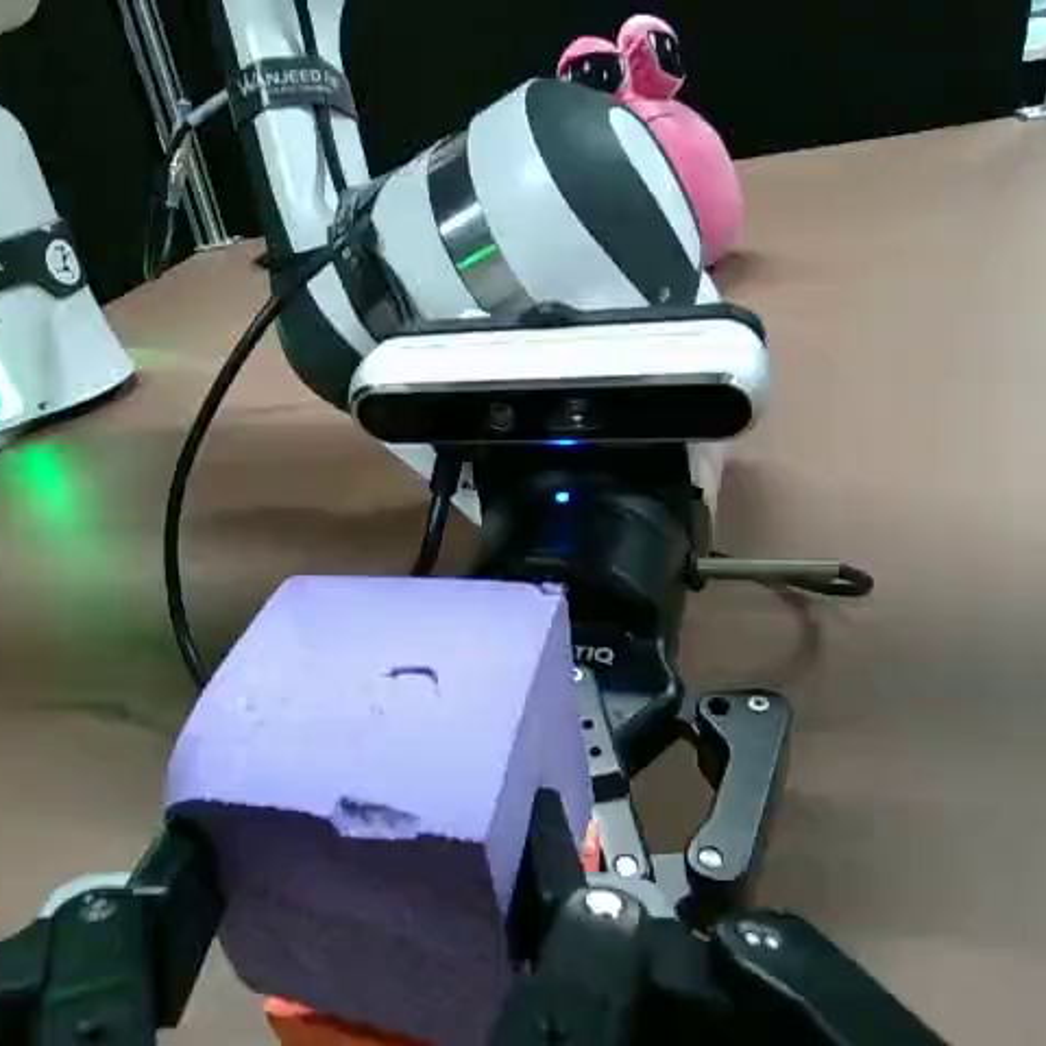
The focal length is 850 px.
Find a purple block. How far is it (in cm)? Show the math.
Pixel: (369, 746)
Edges: (184, 730), (526, 825)
Apparent size = √((526 − 184)² + (825 − 730)²) = 355 px
Actual size ≈ 5.7 cm
Depth = focal length × actual size ÷ apparent size = 850 × 5.7 ÷ 355 = 13.6 cm
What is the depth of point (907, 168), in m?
0.91
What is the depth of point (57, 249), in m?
0.69
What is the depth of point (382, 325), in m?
0.35
